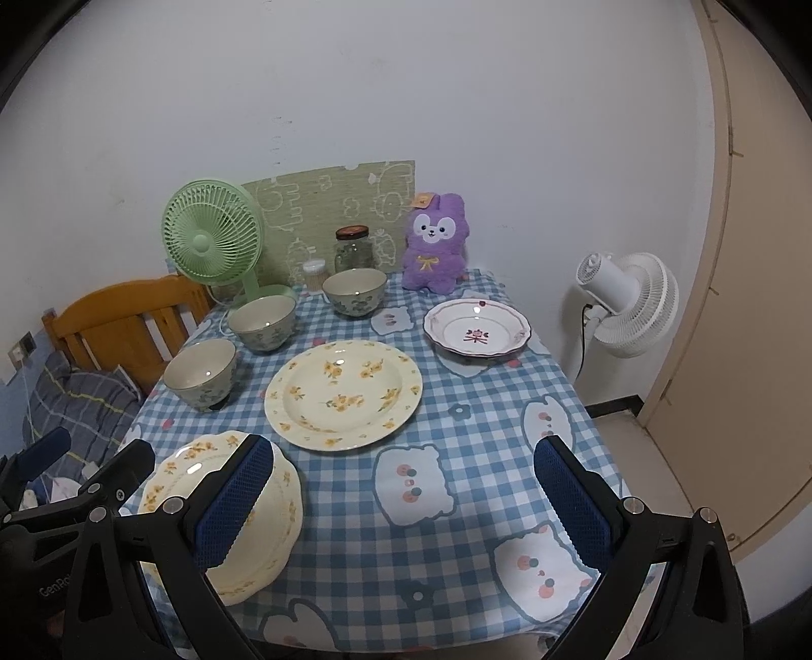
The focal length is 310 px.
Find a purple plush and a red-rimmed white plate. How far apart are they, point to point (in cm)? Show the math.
Purple plush: at (438, 230), depth ≈ 61.6 cm
Red-rimmed white plate: at (469, 326), depth ≈ 54.0 cm
Offset in the image plane ≈ 21.2 cm
Depth offset = 61.6 - 54.0 = 7.6 cm
Total distance = sqrt(offset in the image plane^2 + depth offset^2) = sqrt(21.2^2 + 7.6^2) = 22.5 cm
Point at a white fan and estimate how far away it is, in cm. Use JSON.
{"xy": [635, 292], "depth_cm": 60.1}
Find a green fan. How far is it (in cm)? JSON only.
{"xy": [209, 228], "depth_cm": 43.2}
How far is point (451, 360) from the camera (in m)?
0.477
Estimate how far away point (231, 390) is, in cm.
41.0
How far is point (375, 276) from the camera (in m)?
0.609
